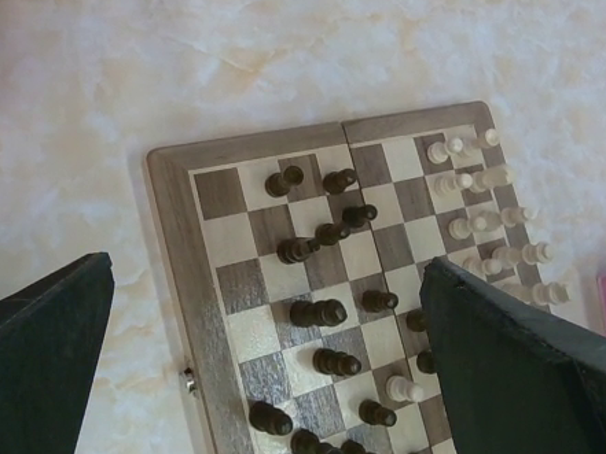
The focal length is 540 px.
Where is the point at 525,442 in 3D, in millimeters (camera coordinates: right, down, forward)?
(37, 36, 93)

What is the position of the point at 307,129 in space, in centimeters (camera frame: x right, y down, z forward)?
(0.2, -6.9, 38.1)

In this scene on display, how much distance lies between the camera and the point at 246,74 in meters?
0.396

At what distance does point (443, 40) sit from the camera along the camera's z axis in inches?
18.97

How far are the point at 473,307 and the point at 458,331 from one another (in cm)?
1.1

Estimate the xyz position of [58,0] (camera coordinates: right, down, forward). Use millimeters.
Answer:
(-167, -155, 346)

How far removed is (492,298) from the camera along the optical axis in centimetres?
11.4

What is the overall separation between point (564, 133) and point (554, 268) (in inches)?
5.22

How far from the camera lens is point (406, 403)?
38.0cm

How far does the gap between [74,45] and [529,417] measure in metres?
0.353

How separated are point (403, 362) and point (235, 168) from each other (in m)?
0.178

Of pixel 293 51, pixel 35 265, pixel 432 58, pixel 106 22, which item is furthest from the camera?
pixel 432 58

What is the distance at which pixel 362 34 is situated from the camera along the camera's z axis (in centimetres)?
44.6

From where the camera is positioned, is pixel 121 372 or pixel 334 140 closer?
pixel 121 372

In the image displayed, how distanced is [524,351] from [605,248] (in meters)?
0.493

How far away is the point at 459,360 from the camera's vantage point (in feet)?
0.403

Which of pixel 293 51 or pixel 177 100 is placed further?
pixel 293 51

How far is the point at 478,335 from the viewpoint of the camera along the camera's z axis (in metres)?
0.112

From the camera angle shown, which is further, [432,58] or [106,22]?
[432,58]

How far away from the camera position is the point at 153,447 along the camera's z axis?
330 millimetres

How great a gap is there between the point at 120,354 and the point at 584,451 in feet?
0.983

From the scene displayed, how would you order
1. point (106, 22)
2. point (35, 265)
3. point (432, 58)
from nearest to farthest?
point (35, 265), point (106, 22), point (432, 58)

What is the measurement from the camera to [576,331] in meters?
0.098
